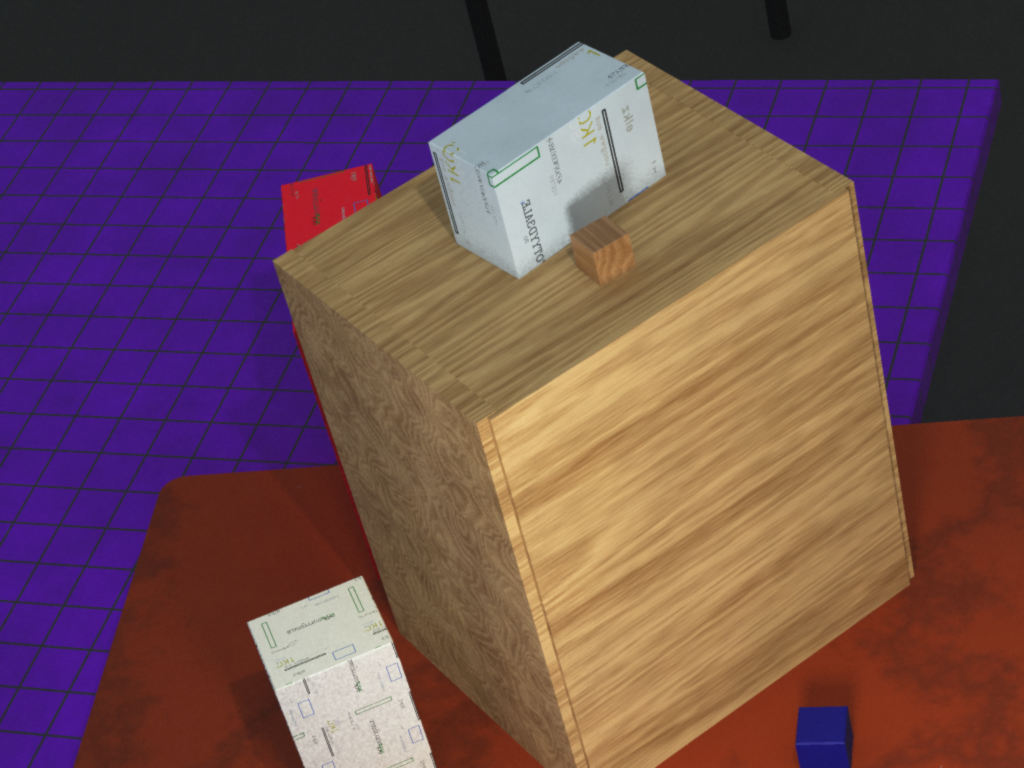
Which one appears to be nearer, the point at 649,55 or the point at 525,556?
the point at 525,556

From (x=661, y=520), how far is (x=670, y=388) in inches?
3.61

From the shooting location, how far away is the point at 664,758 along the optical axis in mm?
1652

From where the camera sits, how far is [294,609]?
1.634 metres

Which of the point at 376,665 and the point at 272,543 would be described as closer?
the point at 376,665

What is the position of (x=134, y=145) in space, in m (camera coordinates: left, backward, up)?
(0.336, -2.320, 0.212)

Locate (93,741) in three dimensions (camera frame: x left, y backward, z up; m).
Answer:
(0.284, -1.770, -0.243)

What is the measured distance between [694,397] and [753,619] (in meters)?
0.195

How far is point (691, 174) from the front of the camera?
1555 millimetres

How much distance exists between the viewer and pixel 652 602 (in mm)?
1575

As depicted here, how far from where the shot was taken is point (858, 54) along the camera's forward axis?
3.350 metres

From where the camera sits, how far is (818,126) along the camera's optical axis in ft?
6.985

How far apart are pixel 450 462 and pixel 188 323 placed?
655 mm

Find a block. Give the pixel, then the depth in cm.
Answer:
(824, 737), 159.9 cm

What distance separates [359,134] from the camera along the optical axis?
2259mm

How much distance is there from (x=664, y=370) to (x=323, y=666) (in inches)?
11.38

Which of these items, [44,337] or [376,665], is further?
[44,337]

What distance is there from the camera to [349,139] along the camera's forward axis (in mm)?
2256
